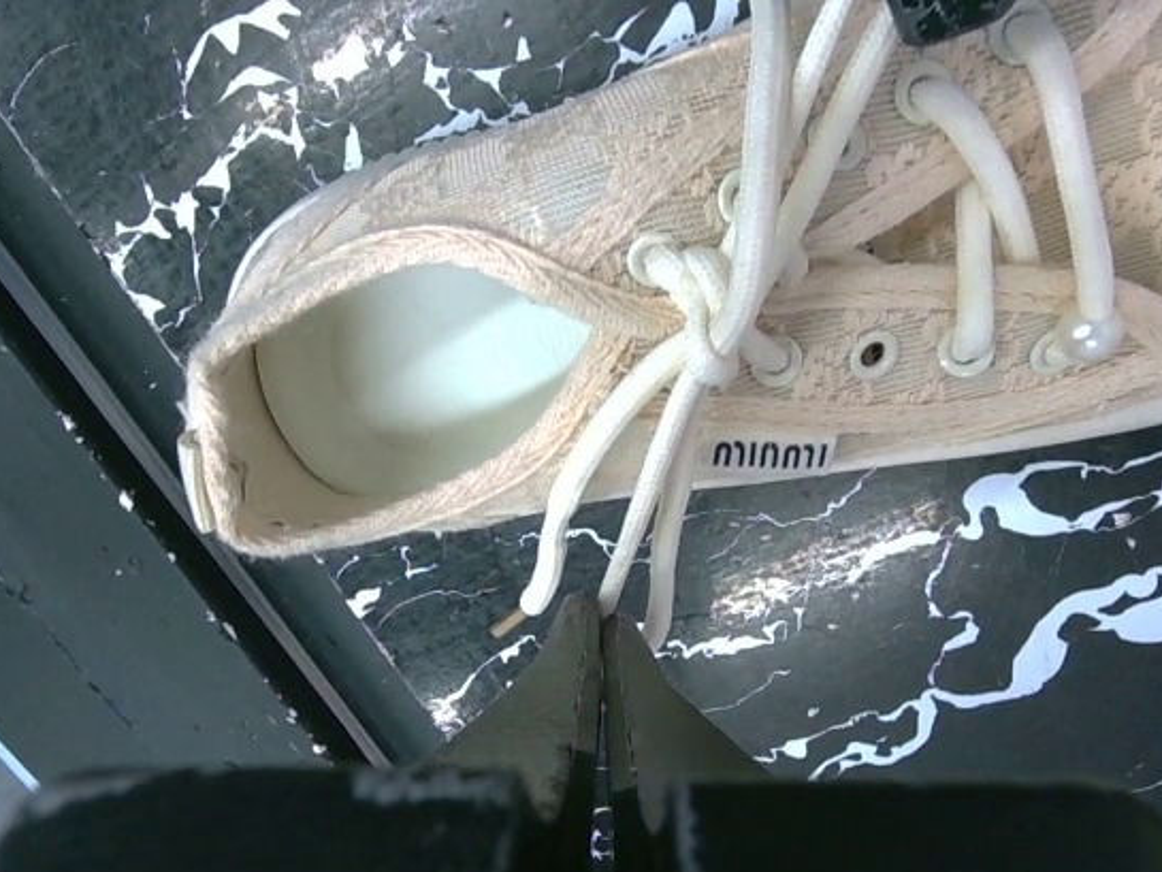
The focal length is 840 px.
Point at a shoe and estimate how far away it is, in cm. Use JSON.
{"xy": [448, 346], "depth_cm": 15.0}
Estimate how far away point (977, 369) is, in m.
0.14
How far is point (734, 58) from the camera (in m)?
0.12
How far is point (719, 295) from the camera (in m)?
0.12
